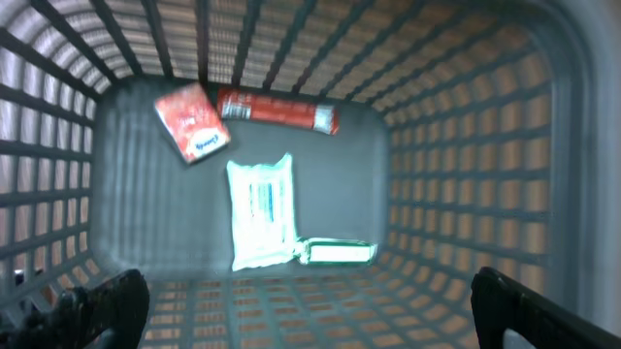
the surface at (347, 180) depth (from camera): 42.5 cm
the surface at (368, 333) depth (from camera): 27.5 cm
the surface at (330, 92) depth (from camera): 38.7 cm
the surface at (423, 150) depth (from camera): 37.3 cm
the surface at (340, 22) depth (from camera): 24.4 cm
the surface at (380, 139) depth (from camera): 43.4 cm
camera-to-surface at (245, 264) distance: 37.2 cm
